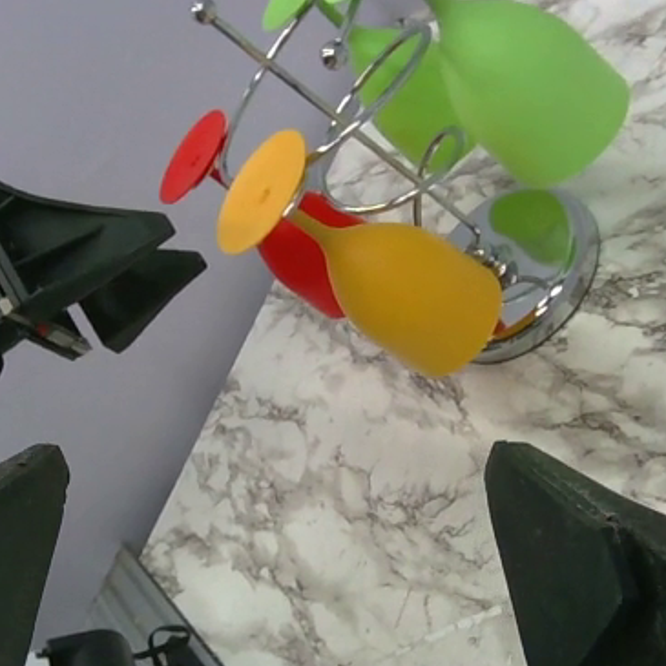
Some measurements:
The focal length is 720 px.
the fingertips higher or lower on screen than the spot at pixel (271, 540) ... higher
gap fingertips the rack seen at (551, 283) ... 0.403 m
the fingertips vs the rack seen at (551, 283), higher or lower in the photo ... lower
